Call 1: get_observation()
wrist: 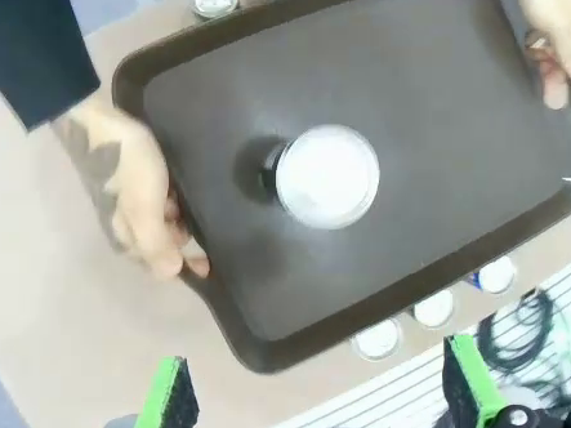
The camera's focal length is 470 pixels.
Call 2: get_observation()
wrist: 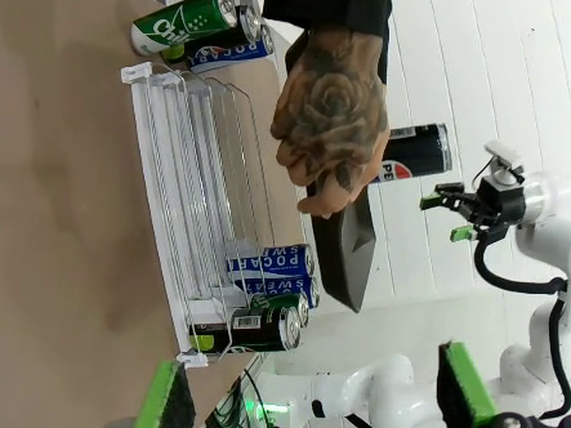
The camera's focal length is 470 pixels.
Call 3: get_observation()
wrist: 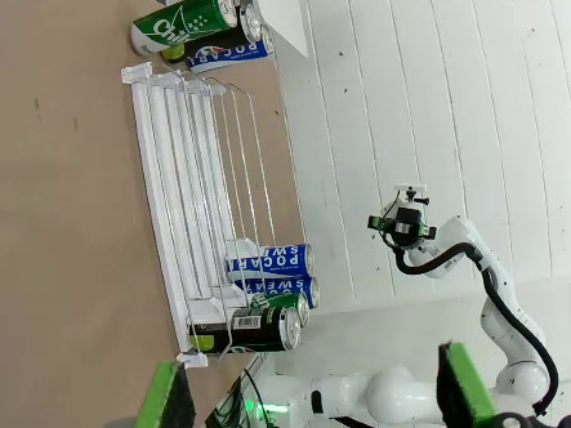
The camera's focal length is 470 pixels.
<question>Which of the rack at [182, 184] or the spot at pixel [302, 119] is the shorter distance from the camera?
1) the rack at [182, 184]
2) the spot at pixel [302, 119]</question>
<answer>1</answer>
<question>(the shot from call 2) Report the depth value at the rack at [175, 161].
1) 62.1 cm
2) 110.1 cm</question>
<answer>1</answer>
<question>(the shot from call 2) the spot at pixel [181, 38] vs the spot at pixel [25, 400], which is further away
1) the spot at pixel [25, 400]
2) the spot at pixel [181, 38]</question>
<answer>2</answer>
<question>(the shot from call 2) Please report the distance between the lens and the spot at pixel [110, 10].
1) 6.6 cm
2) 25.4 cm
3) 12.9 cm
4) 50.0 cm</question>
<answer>4</answer>
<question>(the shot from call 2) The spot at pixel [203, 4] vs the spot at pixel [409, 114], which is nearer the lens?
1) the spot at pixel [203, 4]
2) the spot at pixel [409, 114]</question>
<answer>1</answer>
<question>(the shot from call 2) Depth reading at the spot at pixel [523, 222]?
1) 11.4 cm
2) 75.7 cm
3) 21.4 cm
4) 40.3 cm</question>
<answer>2</answer>
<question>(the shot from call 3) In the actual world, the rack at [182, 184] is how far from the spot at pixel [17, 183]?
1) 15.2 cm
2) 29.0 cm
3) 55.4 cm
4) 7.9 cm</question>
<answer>2</answer>
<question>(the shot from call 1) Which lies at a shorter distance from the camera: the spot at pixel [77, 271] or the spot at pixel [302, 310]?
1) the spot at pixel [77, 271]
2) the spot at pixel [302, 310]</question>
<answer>2</answer>
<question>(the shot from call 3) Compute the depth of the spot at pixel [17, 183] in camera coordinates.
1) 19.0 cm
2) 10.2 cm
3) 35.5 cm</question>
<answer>3</answer>
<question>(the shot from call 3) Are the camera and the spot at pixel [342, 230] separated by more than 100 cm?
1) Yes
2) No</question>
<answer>1</answer>
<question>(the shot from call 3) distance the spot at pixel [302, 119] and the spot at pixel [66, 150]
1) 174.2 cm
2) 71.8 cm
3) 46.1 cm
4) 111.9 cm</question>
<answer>1</answer>
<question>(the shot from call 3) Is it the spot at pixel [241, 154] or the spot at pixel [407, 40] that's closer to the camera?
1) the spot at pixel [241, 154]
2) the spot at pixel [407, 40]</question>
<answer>1</answer>
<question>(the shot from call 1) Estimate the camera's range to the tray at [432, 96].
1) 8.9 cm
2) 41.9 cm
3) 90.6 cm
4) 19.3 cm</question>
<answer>2</answer>
